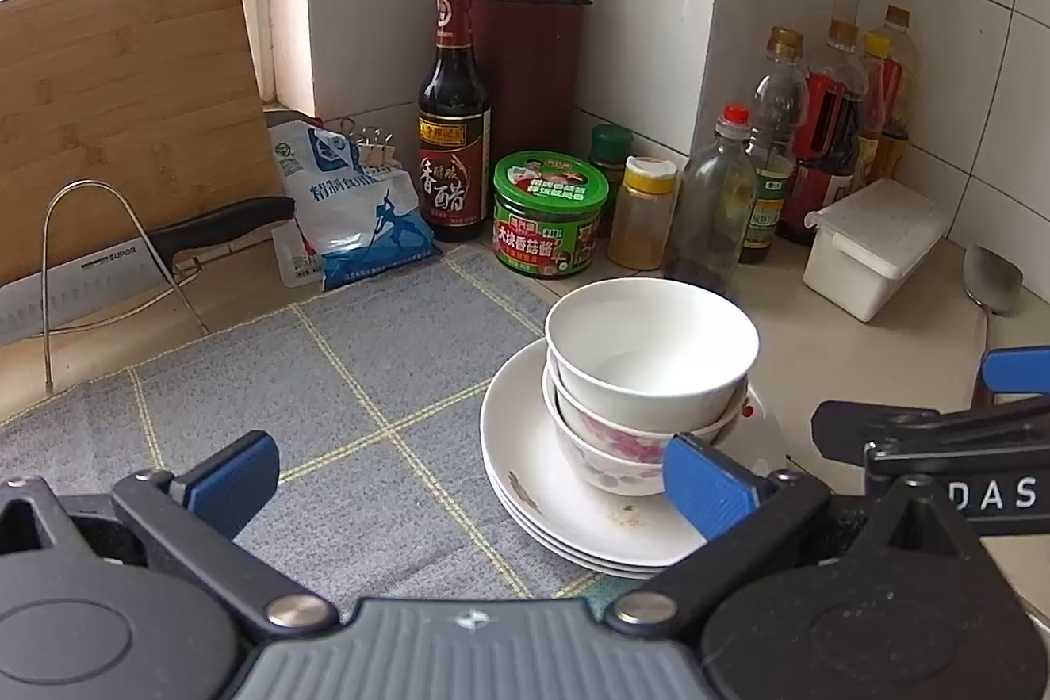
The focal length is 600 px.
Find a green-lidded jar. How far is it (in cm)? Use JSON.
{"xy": [550, 195], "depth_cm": 49.1}
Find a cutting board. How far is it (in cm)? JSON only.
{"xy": [119, 77], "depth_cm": 37.4}
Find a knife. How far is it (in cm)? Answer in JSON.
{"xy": [97, 281], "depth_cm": 38.1}
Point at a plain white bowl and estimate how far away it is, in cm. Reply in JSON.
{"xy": [652, 353], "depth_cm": 32.3}
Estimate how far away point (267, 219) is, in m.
0.457
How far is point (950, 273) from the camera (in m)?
0.577
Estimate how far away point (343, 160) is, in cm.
50.6
